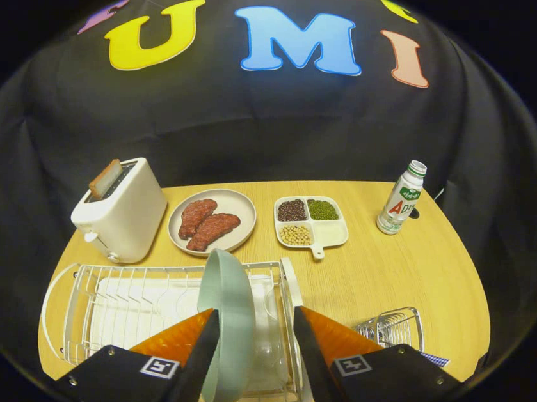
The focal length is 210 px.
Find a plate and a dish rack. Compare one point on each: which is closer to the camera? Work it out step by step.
Plate: at (235, 204), depth ~ 50.2 cm
Dish rack: at (138, 298), depth ~ 33.3 cm
Comparison: 33.3 < 50.2
Closer: dish rack
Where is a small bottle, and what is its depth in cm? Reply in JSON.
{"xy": [405, 193], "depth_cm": 33.1}
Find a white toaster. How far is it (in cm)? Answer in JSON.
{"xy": [115, 220], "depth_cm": 31.8}
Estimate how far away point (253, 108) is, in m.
0.487
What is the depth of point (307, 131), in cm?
55.1
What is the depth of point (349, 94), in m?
0.446
